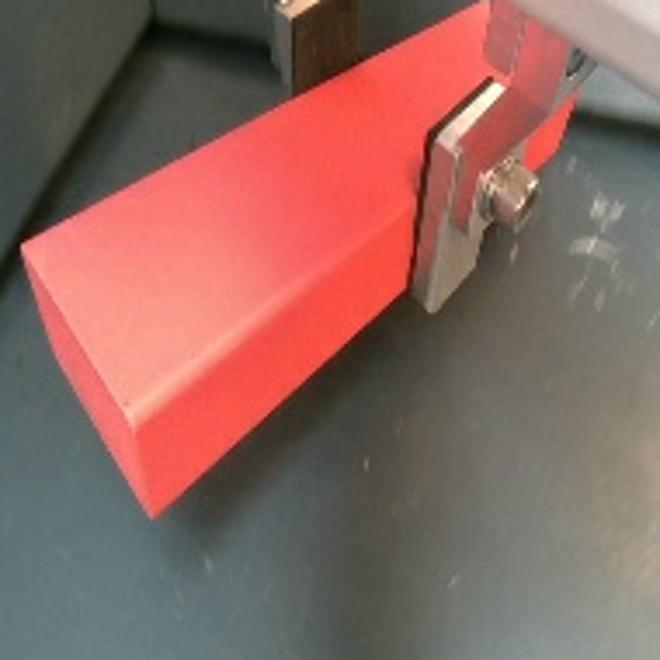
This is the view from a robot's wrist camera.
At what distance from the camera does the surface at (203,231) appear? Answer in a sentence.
The surface at (203,231) lies at roughly 0.114 m from the camera.
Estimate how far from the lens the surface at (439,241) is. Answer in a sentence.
The distance from the camera to the surface at (439,241) comes out to 0.124 m.
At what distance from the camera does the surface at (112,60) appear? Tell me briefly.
The surface at (112,60) sits 0.203 m from the camera.
